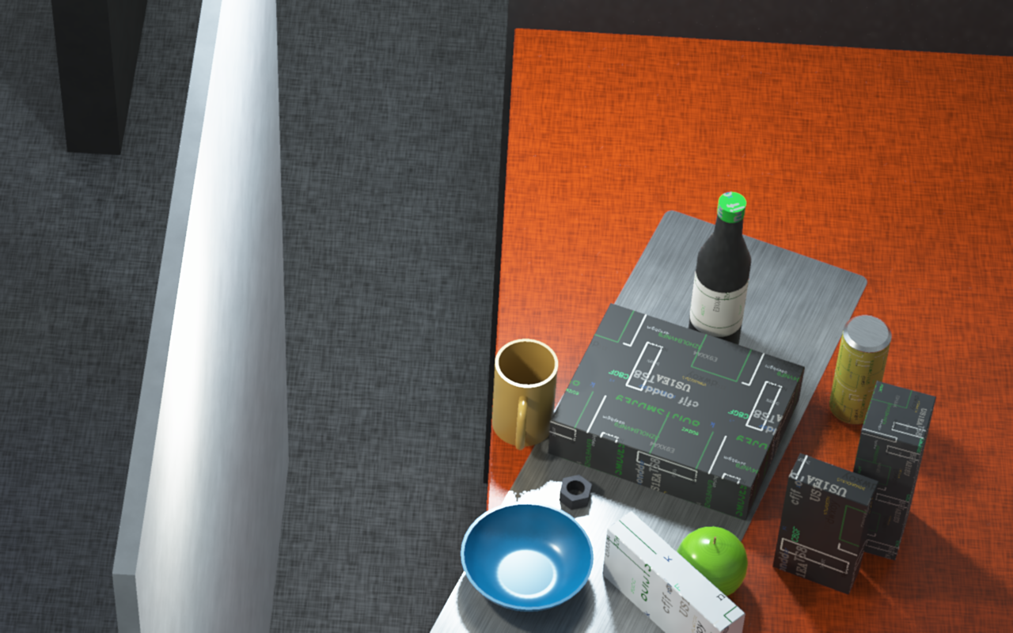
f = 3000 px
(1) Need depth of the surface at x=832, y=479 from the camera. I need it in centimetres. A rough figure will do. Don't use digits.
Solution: three hundred ten centimetres
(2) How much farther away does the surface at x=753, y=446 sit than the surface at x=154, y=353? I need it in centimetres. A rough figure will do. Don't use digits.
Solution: forty-eight centimetres
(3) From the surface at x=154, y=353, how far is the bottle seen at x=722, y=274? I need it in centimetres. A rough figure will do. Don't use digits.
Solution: seventy-seven centimetres
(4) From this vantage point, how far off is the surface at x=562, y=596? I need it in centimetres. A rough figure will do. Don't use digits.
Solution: three hundred sixteen centimetres
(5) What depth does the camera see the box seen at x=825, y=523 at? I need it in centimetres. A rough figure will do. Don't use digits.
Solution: three hundred thirteen centimetres
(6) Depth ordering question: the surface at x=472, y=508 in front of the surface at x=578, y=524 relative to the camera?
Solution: nope
